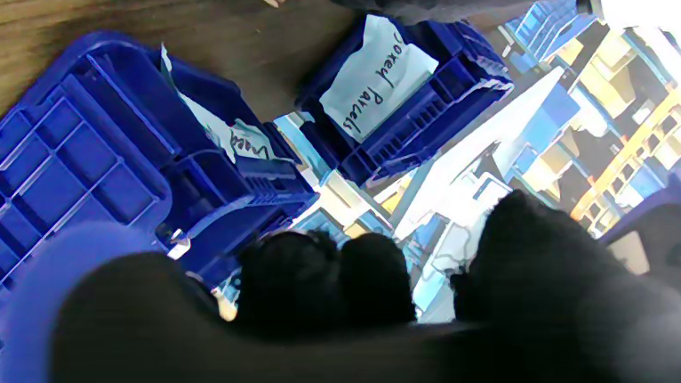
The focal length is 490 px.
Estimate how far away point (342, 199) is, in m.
0.720
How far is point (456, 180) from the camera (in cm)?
86.7
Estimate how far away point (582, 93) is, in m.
1.075
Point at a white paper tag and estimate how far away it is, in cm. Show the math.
Location: (389, 67)
Edges: (334, 121), (403, 42)
Apparent size = sqrt((403 - 334)^2 + (121 - 42)^2) = 105 px
Actual size: about 12.1 cm
Distance from the camera = focal length * actual size / apparent size = 490 * 12.1 / 105 = 56.5 cm
